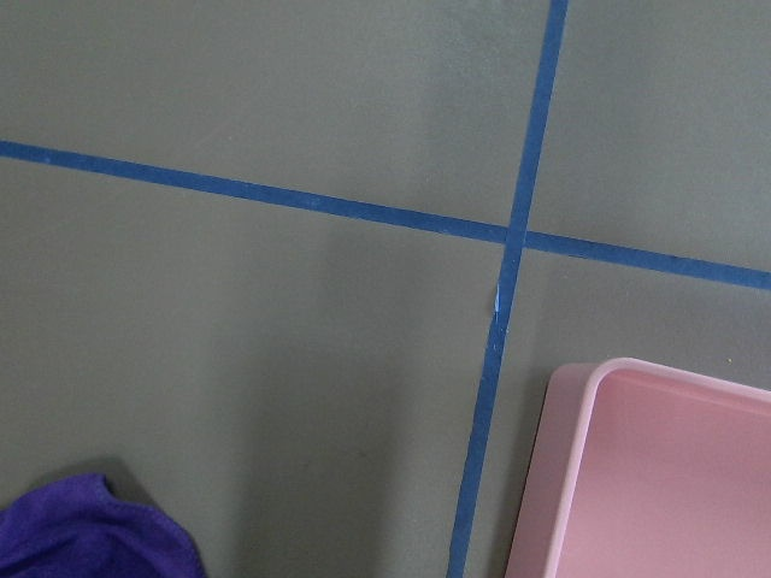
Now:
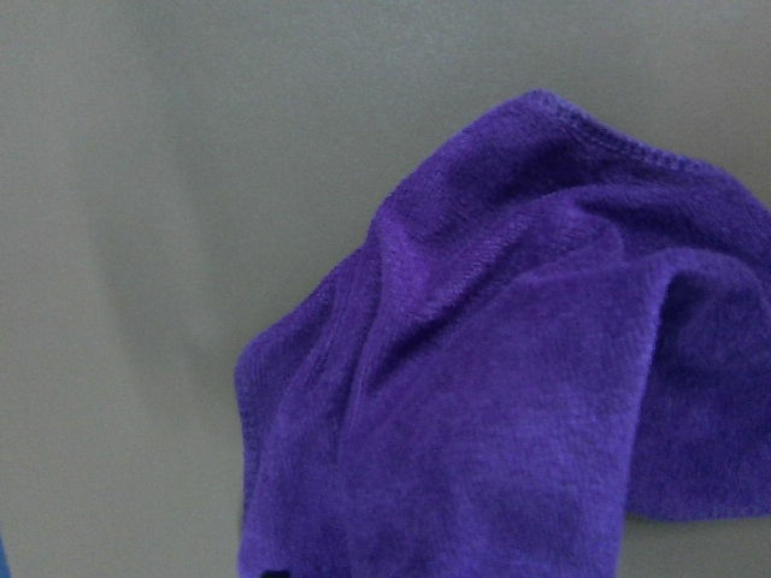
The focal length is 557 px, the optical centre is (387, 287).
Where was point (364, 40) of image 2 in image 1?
[59, 409]
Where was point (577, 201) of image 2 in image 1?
[102, 532]
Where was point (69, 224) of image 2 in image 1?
out of view
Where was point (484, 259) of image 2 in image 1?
[45, 544]
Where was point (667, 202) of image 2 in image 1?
[143, 548]
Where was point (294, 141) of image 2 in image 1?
[11, 440]
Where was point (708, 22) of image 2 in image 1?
[209, 466]
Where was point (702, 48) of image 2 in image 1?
[202, 477]
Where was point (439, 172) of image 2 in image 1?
[46, 494]
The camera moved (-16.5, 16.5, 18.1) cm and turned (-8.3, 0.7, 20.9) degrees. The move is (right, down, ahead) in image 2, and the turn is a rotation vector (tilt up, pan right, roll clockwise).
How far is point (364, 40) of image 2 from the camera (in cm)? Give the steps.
Match in image 1: (59, 409)
Lens distortion: small
Corrected for the turn = (59, 409) rotated by (8.3, -0.7, -20.9) degrees = (111, 435)
Parallax in y = 435 - 40 = 395 px
Pixels from centre = 435 - 287 = 148 px
Depth = (focal length * move down - pixels from centre * move ahead) / parallax = (557 * 16.5 - 148 * 18.1) / 395 = (9190.5 - 2678.8) / 395 = 6511.7 / 395 = 16.5 cm
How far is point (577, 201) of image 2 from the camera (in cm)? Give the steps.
Match in image 1: (102, 532)
Lens distortion: small
Corrected for the turn = (102, 532) rotated by (8.3, -0.7, -20.9) degrees = (198, 523)
Parallax in x = 198 - 577 = -379 px
Pixels from centre = 198 - 387 = -189 px
Depth = (focal length * move right - pixels from centre * move ahead) / parallax = (557 * (-16.5) - (-189) * 18.1) / (-379) = (-9190.5 - (-3420.9)) / (-379) = -5769.6 / (-379) = 15.2 cm
